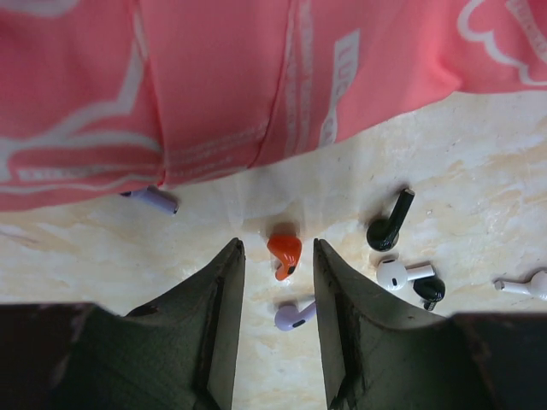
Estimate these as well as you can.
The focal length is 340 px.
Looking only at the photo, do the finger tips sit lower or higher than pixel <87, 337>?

higher

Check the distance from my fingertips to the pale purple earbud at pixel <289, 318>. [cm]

approx 5.9 cm

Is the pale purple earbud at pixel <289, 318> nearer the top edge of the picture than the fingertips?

no

